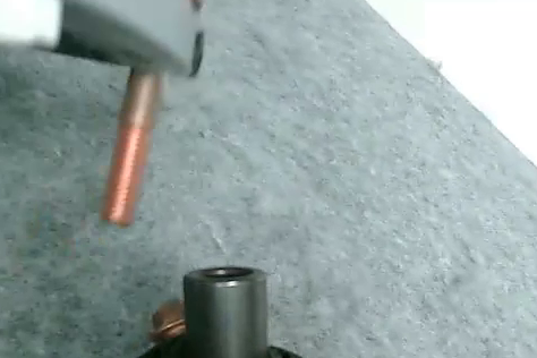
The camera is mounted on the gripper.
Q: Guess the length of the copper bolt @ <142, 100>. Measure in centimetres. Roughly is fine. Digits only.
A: 4
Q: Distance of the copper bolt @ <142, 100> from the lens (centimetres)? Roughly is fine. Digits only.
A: 14
